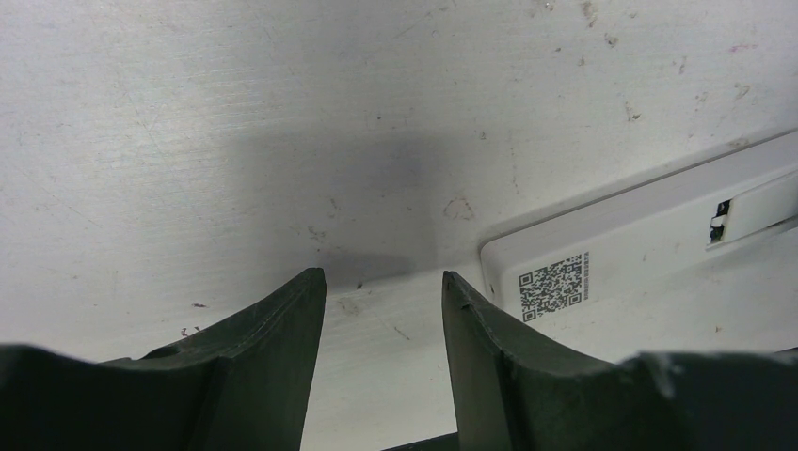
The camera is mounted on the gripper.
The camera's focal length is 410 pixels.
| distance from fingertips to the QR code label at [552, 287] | 2.6 inches |
